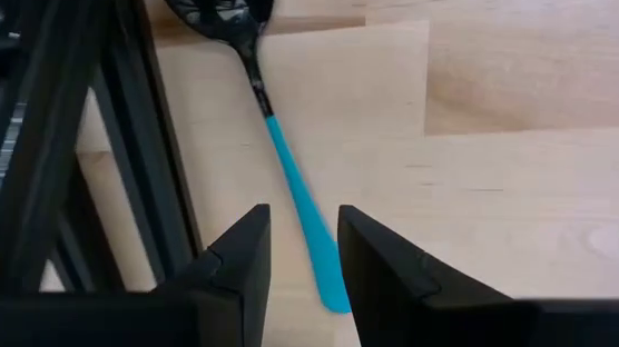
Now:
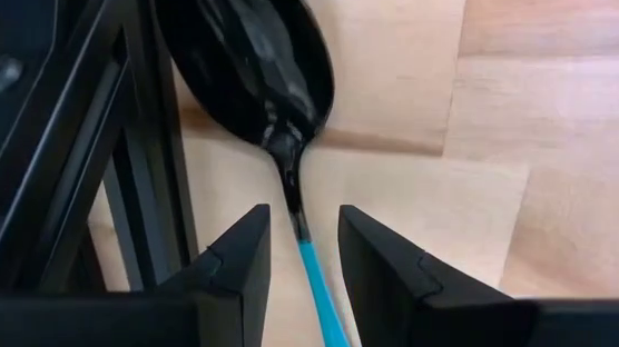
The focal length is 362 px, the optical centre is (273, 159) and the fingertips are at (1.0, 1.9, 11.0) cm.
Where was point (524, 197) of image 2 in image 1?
[430, 48]
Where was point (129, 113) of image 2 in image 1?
[112, 27]
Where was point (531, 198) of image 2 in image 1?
[434, 48]
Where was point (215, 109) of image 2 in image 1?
[182, 11]
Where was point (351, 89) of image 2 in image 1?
out of view
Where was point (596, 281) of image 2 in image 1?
[487, 109]
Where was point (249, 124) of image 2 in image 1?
[213, 20]
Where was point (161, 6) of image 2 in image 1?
out of view
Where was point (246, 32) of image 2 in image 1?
out of view
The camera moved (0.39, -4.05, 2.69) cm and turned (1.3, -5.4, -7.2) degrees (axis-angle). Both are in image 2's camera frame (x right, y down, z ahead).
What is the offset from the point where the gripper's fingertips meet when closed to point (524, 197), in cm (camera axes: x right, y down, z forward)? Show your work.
Match in image 1: (430, 48)
Lens distortion: small
Corrected for the turn = (430, 48) rotated by (-1.3, 5.4, 7.2) degrees = (484, 75)
Disparity in y = 75 - 197 = -122 px
Pixels from centre = 75 - 159 = -84 px
Depth = (focal length × move down - pixels from centre × move ahead) / disparity = (362 × (-4.05) - (-84) × 2.69) / (-122) = (-1466.1 - (-225.96)) / (-122) = -1240.14 / (-122) = 10.2 cm
Right of the camera = (x - centre x) × depth / focal length = (524 - 273) × 10.2 / 362 = 7.1 cm
Down from the camera = (y - centre y) × depth / focal length = (197 - 159) × 10.2 / 362 = 1.1 cm
From the fingertips = (right, down, depth) - fingertips = (7.1, 1.1, 10.2) - (1.0, 1.9, 11.0) = (6.1, -0.8, -0.8) cm
Between the fingers? no
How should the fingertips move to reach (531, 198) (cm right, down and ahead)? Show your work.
Match in image 1: (434, 48)
Lens distortion: small
Corrected for the turn = (434, 48) rotated by (-1.3, 5.4, 7.2) degrees = (489, 76)
Disparity in y = 76 - 198 = -122 px
Pixels from centre = 76 - 159 = -83 px
Depth = (focal length × move down - pixels from centre × move ahead) / disparity = (362 × (-4.05) - (-83) × 2.69) / (-122) = (-1466.1 - (-223.27)) / (-122) = -1242.83 / (-122) = 10.2 cm
Right of the camera = (x - centre x) × depth / focal length = (531 - 273) × 10.2 / 362 = 7.3 cm
Down from the camera = (y - centre y) × depth / focal length = (198 - 159) × 10.2 / 362 = 1.1 cm
From the fingertips = (right, down, depth) - fingertips = (7.3, 1.1, 10.2) - (1.0, 1.9, 11.0) = (6.3, -0.8, -0.8) cm
Between the fingers? no
